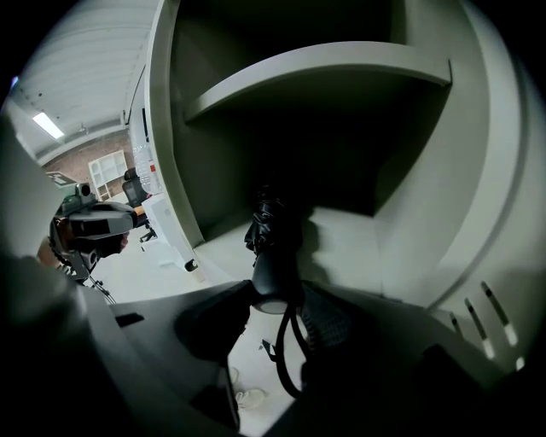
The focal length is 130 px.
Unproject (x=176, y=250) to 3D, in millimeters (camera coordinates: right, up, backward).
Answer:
(-945, -320, -1062)

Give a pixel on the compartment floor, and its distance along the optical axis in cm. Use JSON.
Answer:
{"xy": [367, 242], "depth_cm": 17.8}

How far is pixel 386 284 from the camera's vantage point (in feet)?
0.350

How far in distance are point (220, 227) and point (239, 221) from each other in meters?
0.039

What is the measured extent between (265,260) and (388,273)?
14.2cm

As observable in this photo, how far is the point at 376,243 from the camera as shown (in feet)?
0.570

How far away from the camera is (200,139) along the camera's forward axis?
0.177 meters

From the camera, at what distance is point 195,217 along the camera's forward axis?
0.212 m

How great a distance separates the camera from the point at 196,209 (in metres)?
0.210

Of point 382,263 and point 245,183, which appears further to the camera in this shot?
point 245,183

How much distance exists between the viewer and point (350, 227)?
0.720 ft

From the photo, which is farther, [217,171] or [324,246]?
[217,171]

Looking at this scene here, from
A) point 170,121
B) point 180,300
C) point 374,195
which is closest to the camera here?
point 180,300

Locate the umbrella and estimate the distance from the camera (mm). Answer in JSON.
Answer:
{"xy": [270, 242], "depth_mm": 124}

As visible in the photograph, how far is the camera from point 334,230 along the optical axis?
21.5 centimetres

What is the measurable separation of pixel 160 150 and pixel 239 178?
0.169 m

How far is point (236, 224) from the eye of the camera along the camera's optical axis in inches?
9.77

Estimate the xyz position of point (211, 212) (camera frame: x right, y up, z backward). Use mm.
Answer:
(-121, 9, -237)

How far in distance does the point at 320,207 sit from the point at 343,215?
56mm

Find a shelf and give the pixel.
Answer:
[324, 72]
